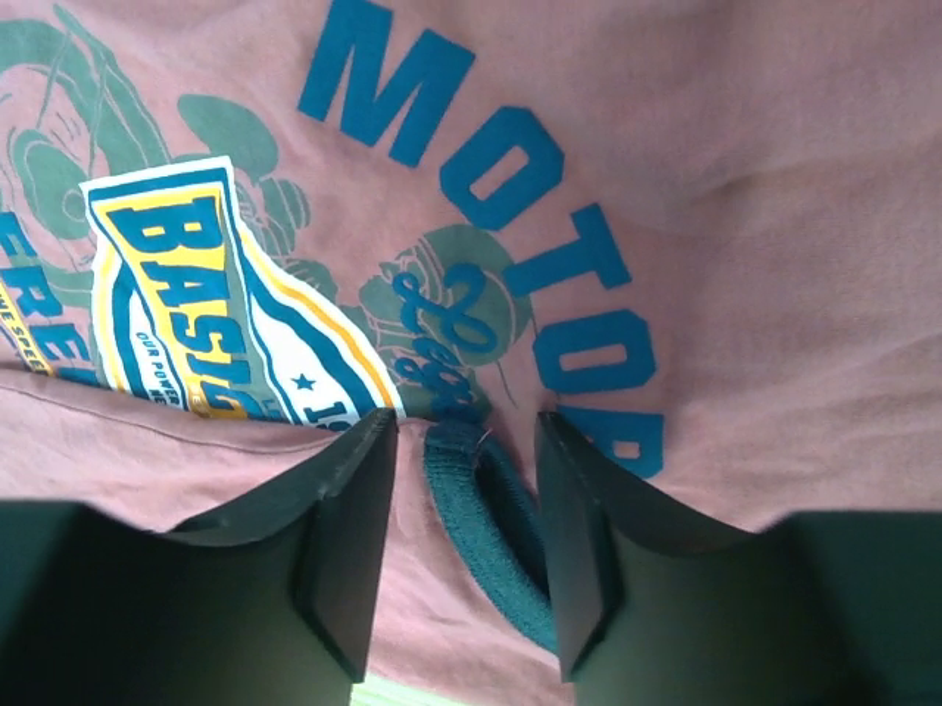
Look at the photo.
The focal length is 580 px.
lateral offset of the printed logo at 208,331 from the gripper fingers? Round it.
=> Around 0.08 meters to the left.
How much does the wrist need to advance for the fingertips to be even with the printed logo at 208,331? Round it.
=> 0.04 meters from the fingertips.
